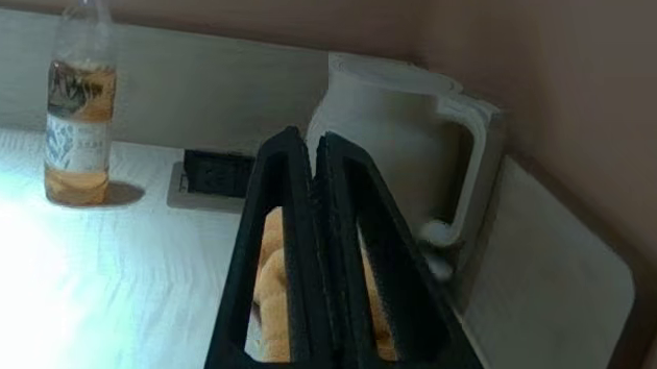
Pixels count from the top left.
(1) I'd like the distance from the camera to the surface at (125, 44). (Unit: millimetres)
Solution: 800
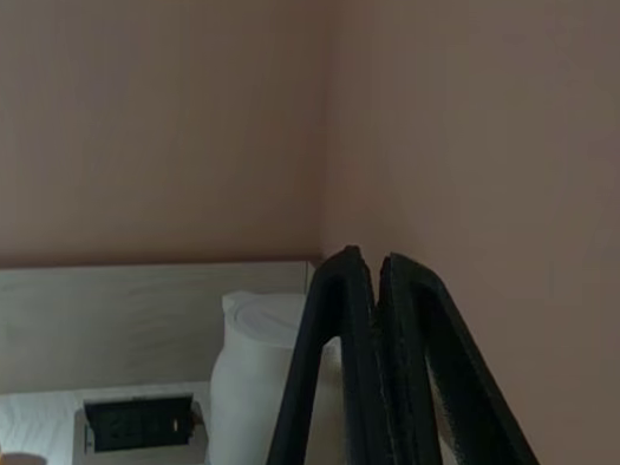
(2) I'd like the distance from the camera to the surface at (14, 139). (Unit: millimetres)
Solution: 802
